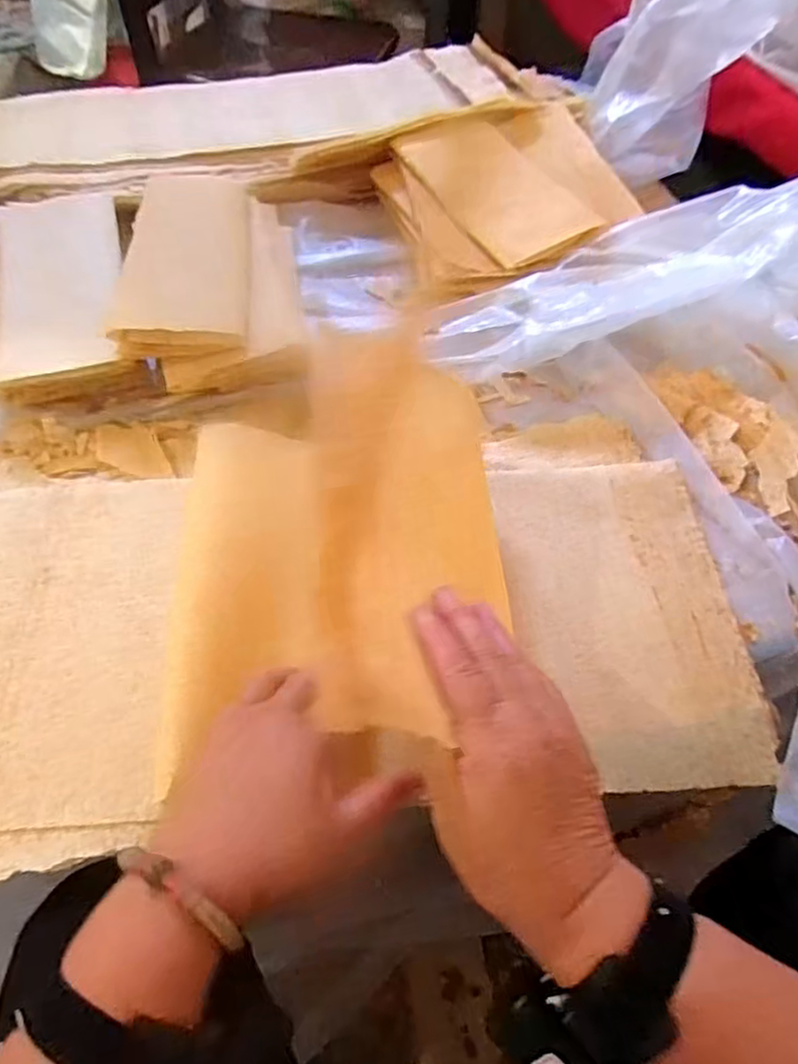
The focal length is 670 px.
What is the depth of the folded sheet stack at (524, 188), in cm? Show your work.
Edge pixels: (402, 238), (592, 141)
Real span ≈ 23.4 cm
Apparent span = √((592 − 402)² + (238 − 141)²) = 213 px
Distance = focal length × real span ÷ apparent span = 670 × 23.4 ÷ 213 = 73.6 cm
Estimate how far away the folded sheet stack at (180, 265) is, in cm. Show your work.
Edge pixels: (180, 175), (180, 355)
Real span ≈ 17.4 cm
Apparent span = 355 − 175 = 180 px
Distance = focal length × real span ÷ apparent span = 670 × 17.4 ÷ 180 = 64.8 cm
